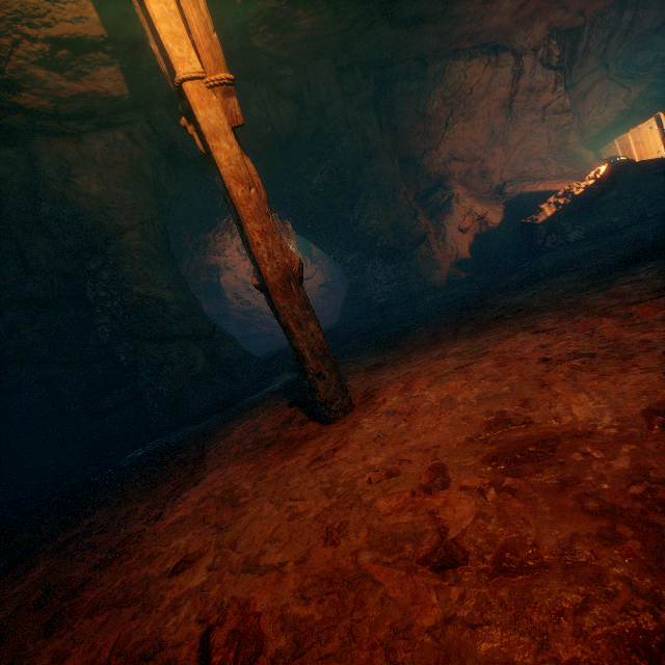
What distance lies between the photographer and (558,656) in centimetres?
75

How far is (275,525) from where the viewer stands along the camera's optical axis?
62.2 inches

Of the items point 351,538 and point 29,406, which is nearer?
point 351,538

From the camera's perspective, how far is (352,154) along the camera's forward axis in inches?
313

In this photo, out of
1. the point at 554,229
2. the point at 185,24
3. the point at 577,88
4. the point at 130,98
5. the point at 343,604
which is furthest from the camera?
the point at 577,88

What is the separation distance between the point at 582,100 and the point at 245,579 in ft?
45.6

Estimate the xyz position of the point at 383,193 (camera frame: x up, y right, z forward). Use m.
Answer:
(3.57, 1.32, 8.55)

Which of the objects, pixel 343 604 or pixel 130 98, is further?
pixel 130 98

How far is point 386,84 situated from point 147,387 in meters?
8.57

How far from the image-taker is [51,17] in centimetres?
343

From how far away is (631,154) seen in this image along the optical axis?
26.7 feet

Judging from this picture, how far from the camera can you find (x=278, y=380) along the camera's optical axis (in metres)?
6.03

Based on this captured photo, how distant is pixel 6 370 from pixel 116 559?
18.6 ft

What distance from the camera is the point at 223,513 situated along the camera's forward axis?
2025 millimetres

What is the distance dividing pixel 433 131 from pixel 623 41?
5.58 metres

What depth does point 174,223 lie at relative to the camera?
927cm

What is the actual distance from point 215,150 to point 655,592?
313cm

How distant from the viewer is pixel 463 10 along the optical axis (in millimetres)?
6547

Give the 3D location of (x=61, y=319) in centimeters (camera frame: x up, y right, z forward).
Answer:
(24, -497, 611)

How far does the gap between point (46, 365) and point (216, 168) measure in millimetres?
5742

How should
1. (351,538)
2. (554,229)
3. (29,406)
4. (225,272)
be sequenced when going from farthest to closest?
(225,272)
(554,229)
(29,406)
(351,538)

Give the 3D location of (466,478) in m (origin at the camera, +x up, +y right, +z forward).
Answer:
(-0.62, 0.57, 1.42)

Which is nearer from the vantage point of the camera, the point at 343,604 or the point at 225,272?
the point at 343,604
